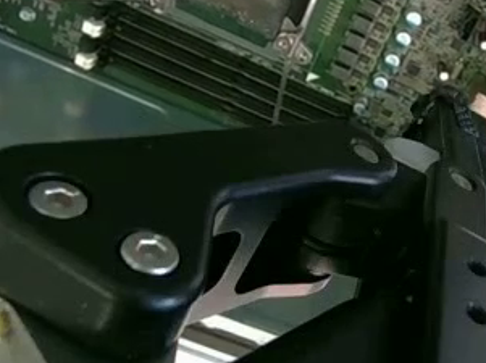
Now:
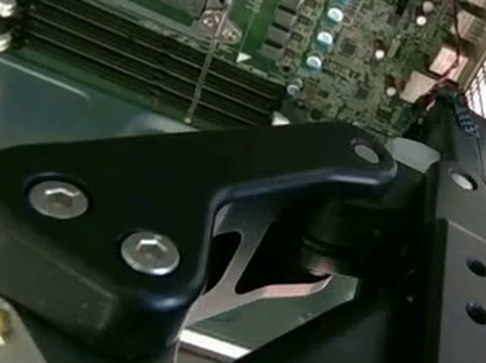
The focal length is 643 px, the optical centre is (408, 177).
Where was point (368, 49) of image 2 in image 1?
[432, 70]
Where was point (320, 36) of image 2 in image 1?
[387, 58]
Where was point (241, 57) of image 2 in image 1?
[310, 76]
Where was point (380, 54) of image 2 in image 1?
[444, 75]
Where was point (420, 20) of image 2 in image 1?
[484, 45]
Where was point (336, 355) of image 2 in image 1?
on the gripper
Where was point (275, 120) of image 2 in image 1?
hidden
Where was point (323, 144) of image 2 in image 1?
on the gripper
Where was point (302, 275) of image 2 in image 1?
on the gripper
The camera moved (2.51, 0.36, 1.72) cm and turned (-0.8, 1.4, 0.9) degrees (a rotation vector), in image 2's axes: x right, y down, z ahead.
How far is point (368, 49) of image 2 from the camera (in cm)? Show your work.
In image 1: (432, 70)
Lens distortion: small
With the camera's turn undone = (432, 70) rotated by (0.8, -1.4, -0.9) degrees = (415, 61)
Disparity in x = 415 - 368 = 47 px
Pixels from centre = 415 - 408 = 7 px
Depth = (focal length × move right - pixels from centre × move ahead) / disparity = (643 × 2.51 - 7 × 1.72) / 47 = (1613.93 - 12.04) / 47 = 1601.89 / 47 = 34.1 cm
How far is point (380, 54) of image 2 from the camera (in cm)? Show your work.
In image 1: (444, 75)
Lens distortion: small
With the camera's turn undone = (444, 75) rotated by (0.8, -1.4, -0.9) degrees = (427, 65)
Disparity in x = 427 - 380 = 47 px
Pixels from centre = 427 - 408 = 19 px
Depth = (focal length × move right - pixels from centre × move ahead) / disparity = (643 × 2.51 - 19 × 1.72) / 47 = (1613.93 - 32.68) / 47 = 1581.25 / 47 = 33.6 cm
